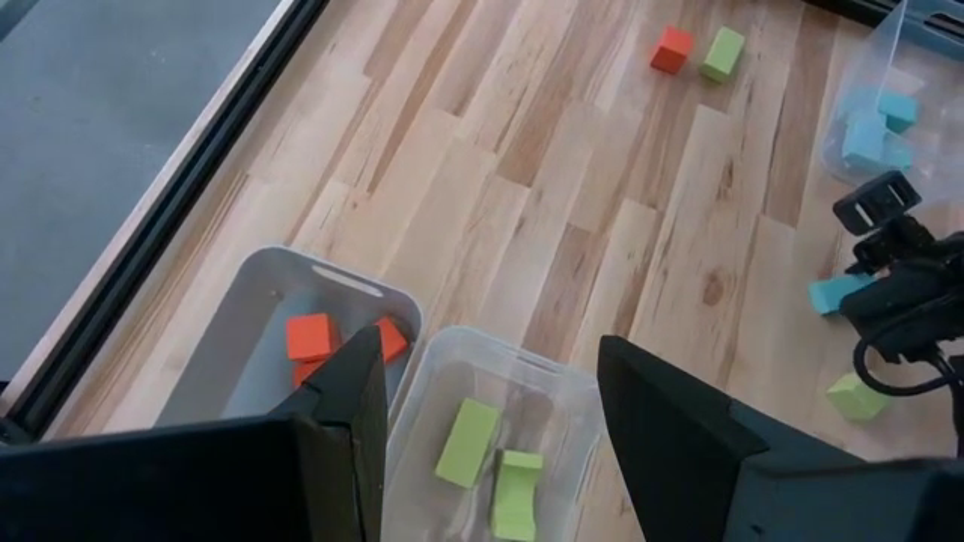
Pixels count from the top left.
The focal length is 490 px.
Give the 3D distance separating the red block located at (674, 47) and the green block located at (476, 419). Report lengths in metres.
about 0.431 m
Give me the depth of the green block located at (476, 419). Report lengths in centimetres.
about 38.6 cm
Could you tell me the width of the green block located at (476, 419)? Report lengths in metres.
about 0.032 m
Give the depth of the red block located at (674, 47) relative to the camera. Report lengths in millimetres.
about 514 mm
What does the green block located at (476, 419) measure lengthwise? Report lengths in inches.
about 2.5 in
